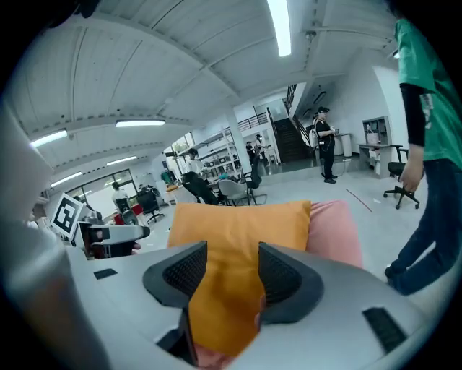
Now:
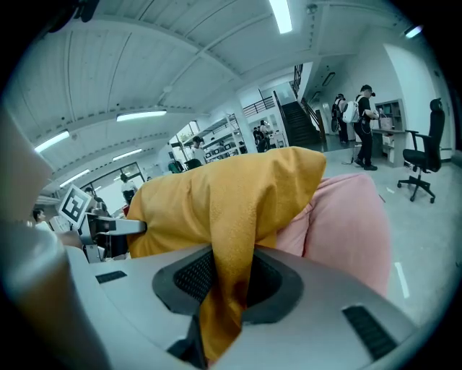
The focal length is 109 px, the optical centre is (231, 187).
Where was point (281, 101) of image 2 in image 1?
[273, 117]
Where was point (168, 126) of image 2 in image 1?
[164, 136]
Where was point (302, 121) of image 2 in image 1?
[293, 137]
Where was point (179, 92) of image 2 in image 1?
[179, 104]
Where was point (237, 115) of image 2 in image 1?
[232, 130]
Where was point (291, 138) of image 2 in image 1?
[282, 153]
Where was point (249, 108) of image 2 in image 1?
[243, 122]
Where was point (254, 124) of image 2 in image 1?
[247, 138]
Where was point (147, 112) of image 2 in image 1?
[146, 121]
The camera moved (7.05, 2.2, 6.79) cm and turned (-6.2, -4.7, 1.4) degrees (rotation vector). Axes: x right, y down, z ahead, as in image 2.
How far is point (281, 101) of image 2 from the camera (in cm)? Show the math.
In image 1: (273, 117)
Lens distortion: too large to triangulate
Depth ≈ 631.0 cm
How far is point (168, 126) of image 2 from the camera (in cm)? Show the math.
In image 1: (164, 136)
Lens distortion: too large to triangulate
Depth ≈ 354.8 cm
